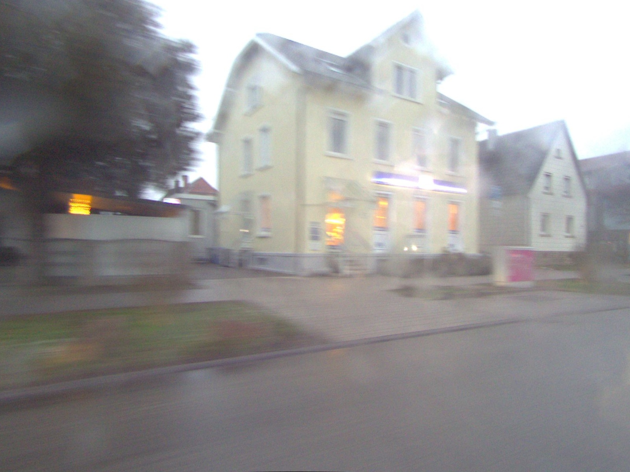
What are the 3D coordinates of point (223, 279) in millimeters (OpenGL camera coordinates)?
(-3378, -1517, -14065)

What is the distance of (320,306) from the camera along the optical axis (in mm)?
9131

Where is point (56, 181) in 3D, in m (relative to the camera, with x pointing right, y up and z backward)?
(-7.38, 1.51, -10.79)

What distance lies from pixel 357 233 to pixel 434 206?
221 inches

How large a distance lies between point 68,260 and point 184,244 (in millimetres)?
7373

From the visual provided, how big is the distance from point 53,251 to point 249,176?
11.6m

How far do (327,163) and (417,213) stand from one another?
6766 millimetres

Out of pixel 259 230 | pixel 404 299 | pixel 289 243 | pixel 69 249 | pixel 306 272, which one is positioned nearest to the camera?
pixel 404 299

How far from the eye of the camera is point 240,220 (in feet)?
74.9

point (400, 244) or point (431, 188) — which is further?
point (431, 188)

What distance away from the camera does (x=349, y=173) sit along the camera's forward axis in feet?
60.2

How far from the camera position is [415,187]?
20.8 m

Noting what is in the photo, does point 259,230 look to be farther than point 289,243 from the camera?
Yes

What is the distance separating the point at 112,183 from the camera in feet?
54.1

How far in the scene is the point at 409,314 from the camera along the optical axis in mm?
8637

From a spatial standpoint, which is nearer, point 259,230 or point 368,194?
point 368,194

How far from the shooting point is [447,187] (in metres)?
22.0

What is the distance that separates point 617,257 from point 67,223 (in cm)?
3521

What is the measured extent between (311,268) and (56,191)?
956 centimetres

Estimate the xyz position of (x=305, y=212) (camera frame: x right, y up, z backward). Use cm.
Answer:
(-42, 99, -1706)

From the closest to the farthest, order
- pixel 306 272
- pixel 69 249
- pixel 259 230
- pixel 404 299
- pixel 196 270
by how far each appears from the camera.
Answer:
pixel 196 270, pixel 404 299, pixel 69 249, pixel 306 272, pixel 259 230

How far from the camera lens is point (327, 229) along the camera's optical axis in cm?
1746

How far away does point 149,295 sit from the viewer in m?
6.62
